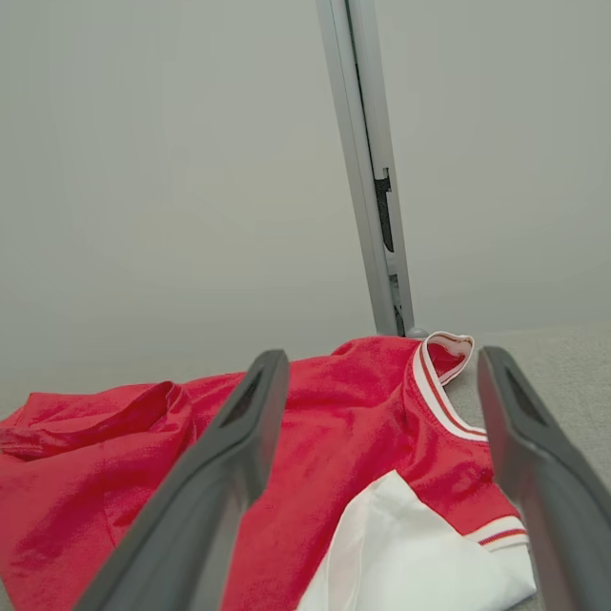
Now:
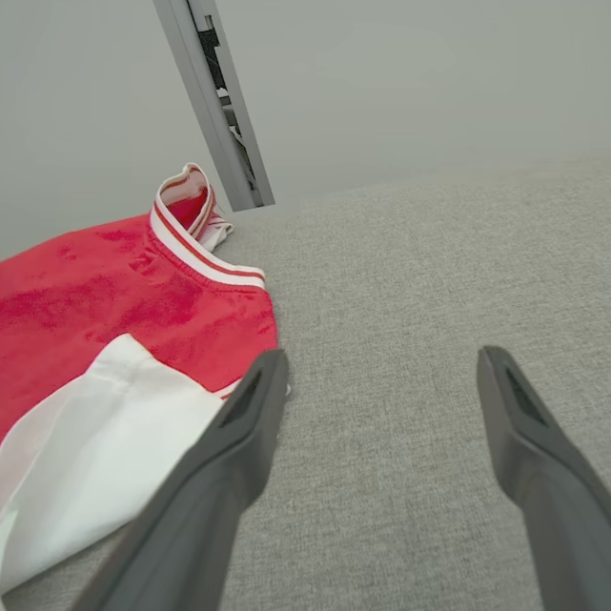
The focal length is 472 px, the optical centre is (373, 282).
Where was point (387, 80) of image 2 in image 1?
[534, 225]
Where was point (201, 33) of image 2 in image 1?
[377, 181]
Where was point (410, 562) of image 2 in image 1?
out of view
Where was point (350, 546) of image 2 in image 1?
out of view
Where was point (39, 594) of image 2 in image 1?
out of view
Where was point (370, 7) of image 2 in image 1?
[525, 164]
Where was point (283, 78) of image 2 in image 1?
[439, 218]
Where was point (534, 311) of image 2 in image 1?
out of view
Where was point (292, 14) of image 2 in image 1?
[455, 168]
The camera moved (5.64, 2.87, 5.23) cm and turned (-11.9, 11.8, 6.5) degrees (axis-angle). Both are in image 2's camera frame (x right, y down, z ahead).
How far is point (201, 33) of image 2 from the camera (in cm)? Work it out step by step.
Same point in image 1: (377, 181)
Lens distortion: small
Corrected for the turn = (377, 181) rotated by (11.9, -11.8, -6.5) degrees = (256, 74)
Disparity in x = 256 − 201 = 55 px
Pixels from centre = 256 − 373 = -117 px
Depth = (focal length × move right − pixels from centre × move ahead) ÷ disparity = (472 × 5.64 − (-117) × 5.23) ÷ 55 = (2662.08 − (-611.91)) ÷ 55 = 3273.99 ÷ 55 = 59.5 cm
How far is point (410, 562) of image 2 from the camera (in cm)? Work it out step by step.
Same point in image 1: out of view, so can't triangulate
Depth by eye ≈ 15.4 cm
